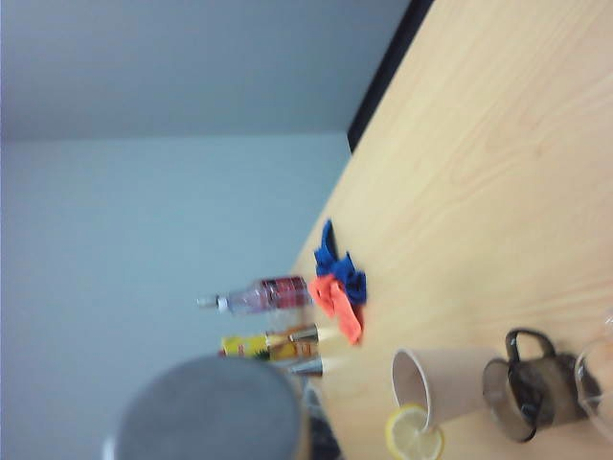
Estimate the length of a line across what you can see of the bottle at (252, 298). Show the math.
Actual size ≈ 7.0 cm
Edge pixels: (251, 286), (255, 312)
Size in pixels = sqrt((255 - 251)^2 + (312 - 286)^2) = 26 px
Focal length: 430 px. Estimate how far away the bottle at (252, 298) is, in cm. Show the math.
Distance = focal length * actual size / size in pixels = 430 * 7.0 / 26 = 115.8 cm
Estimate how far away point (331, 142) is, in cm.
255.2
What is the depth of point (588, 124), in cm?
30.6
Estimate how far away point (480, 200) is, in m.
0.429
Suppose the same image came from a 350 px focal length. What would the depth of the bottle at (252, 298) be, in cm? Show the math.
Distance = focal length * actual size / size in pixels = 350 * 7.0 / 26 = 94.2 cm
